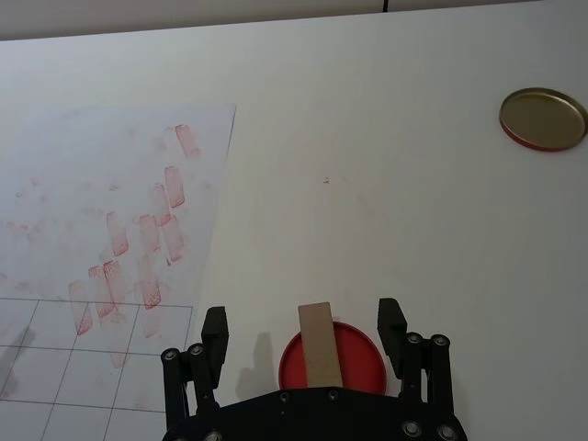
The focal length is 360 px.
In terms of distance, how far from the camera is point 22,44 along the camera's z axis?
413 mm

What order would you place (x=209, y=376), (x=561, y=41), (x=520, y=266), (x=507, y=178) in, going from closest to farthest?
(x=209, y=376), (x=520, y=266), (x=507, y=178), (x=561, y=41)

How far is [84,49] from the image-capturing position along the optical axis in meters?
0.396

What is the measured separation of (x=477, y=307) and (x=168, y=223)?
232mm

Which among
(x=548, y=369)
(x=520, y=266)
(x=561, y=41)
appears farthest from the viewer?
(x=561, y=41)

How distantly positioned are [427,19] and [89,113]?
0.349 meters

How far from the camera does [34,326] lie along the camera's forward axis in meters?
0.255

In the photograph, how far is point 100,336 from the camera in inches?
9.75

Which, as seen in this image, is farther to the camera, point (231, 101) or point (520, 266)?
point (231, 101)

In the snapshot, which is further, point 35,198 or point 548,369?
point 35,198

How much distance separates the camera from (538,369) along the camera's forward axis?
0.214m

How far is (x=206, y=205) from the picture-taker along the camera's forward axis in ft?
0.957

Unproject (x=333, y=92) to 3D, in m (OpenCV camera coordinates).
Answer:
(0.038, -0.119, 0.334)

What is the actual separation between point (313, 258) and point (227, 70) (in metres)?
0.217

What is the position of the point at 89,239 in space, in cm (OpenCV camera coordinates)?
(-16.1, 1.5, 28.6)

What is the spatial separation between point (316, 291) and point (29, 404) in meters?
0.198

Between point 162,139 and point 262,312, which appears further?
point 162,139

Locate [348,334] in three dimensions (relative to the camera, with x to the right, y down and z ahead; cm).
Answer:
(3.6, 7.2, 22.9)

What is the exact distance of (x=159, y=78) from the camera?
1.189 ft

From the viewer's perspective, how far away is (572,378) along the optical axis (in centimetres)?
21.1

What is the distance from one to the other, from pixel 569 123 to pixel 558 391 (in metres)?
0.211

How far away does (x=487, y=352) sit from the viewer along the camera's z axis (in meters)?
0.222

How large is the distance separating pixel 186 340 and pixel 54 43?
0.384 meters
